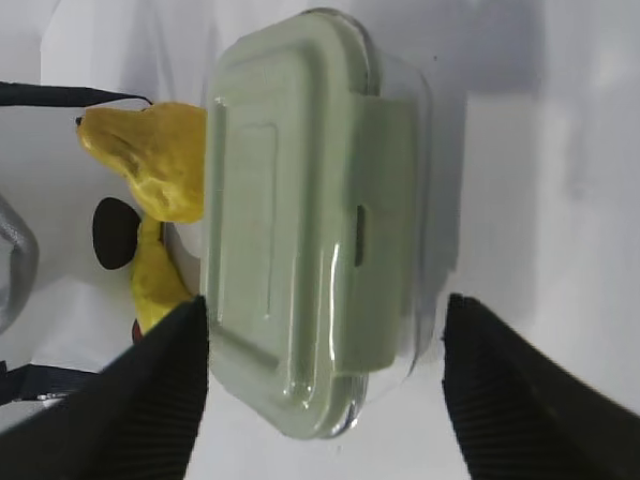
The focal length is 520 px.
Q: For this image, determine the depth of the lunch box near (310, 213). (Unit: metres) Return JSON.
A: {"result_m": 0.162}
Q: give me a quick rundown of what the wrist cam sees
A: A pale green lidded container with a clear body sits in the middle on a white surface. To its left are some yellow items, one of which looks like a toy fruit, plus a few dark and grey things. Two dark gripper fingers come in from the bottom corners.
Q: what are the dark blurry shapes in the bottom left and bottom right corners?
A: They look like the gripper's own fingers.
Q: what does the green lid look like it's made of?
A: It looks like plastic.
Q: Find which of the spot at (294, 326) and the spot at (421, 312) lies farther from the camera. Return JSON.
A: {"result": "spot at (421, 312)"}
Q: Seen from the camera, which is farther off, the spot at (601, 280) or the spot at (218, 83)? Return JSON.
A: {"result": "spot at (218, 83)"}
